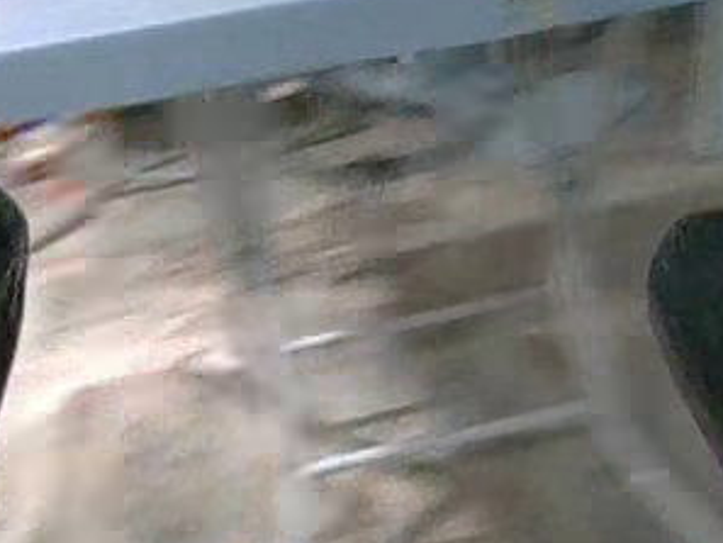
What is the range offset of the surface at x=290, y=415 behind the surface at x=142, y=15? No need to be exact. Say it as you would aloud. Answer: Fifty centimetres
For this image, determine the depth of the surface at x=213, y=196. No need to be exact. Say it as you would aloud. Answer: Ninety centimetres
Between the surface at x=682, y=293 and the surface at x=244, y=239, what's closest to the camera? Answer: The surface at x=682, y=293
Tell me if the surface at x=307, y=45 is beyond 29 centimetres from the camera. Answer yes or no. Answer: Yes
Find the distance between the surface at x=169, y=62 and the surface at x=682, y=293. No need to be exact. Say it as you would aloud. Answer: Forty-four centimetres
